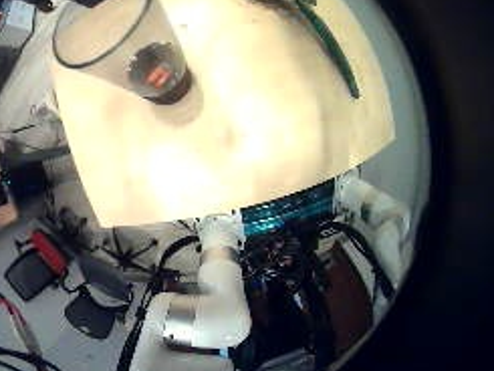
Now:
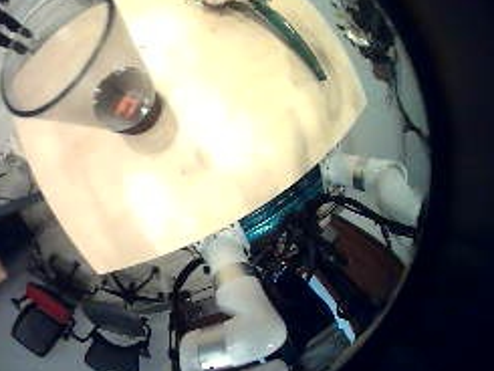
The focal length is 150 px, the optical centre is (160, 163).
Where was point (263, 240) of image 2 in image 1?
[259, 238]
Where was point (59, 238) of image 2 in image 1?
[74, 191]
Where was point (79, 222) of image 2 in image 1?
[96, 175]
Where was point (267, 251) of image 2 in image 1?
[261, 251]
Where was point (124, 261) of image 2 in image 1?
[129, 217]
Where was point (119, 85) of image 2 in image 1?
[154, 57]
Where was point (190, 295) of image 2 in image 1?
[180, 274]
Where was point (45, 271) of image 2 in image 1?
[54, 221]
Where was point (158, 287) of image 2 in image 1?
[152, 258]
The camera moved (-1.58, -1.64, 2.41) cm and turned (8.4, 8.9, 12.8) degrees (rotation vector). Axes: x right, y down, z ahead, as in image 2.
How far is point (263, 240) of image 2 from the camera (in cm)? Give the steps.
Match in image 1: (259, 238)
Lens distortion: too large to triangulate
Estimated depth ≈ 39.2 cm
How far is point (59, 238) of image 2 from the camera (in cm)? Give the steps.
Match in image 1: (74, 191)
Lens distortion: too large to triangulate
Estimated depth ≈ 122.7 cm
